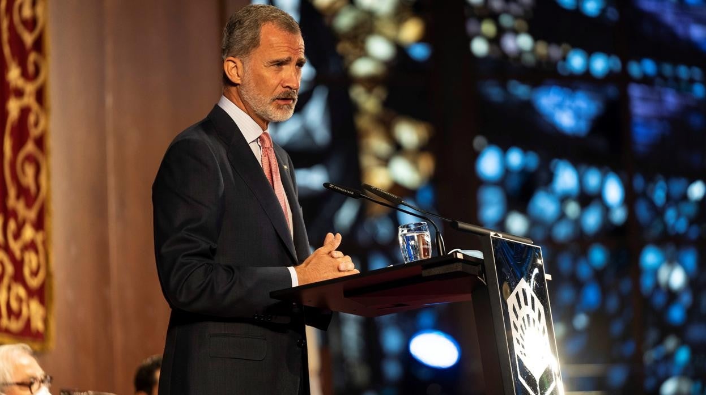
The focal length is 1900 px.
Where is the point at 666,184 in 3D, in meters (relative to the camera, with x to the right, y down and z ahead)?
(2.17, -0.09, 13.11)

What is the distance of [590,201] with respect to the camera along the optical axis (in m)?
12.9

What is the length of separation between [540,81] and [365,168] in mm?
1493

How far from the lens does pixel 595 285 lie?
12633mm

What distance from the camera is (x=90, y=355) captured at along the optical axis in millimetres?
8508

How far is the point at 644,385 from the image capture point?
12305 mm

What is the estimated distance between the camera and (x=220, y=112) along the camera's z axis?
15.8ft

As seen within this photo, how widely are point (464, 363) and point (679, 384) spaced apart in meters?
1.74

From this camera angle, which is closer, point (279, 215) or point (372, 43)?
point (279, 215)

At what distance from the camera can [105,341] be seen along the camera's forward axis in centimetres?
877

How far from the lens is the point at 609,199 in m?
12.9

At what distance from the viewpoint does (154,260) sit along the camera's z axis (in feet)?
30.7

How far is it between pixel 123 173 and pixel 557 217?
4361 millimetres

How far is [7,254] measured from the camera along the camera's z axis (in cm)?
773

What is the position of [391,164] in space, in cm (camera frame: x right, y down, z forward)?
(25, -22, 1252)

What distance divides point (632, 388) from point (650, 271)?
0.90 meters

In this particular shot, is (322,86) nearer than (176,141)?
No

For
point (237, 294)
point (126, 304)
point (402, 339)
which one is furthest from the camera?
point (402, 339)

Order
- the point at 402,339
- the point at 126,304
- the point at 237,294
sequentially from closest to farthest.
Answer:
the point at 237,294
the point at 126,304
the point at 402,339

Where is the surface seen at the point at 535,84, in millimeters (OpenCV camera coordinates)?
(1251, -778, 13031)

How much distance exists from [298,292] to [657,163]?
9461 mm

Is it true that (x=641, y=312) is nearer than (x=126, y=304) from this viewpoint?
No

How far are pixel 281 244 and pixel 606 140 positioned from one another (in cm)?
877
